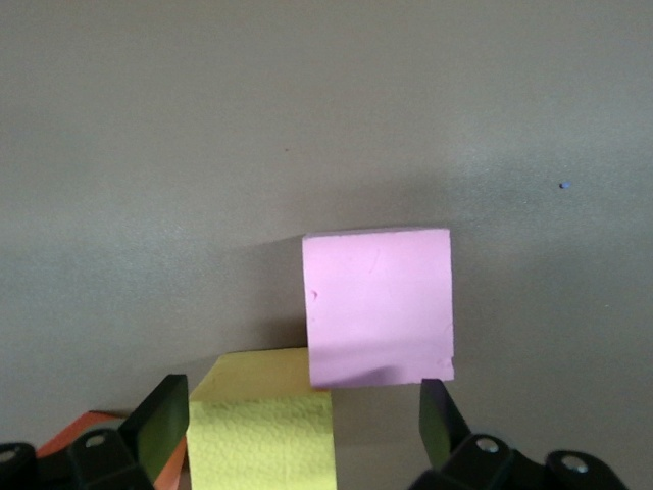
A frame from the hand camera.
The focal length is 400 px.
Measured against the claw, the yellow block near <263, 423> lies left.
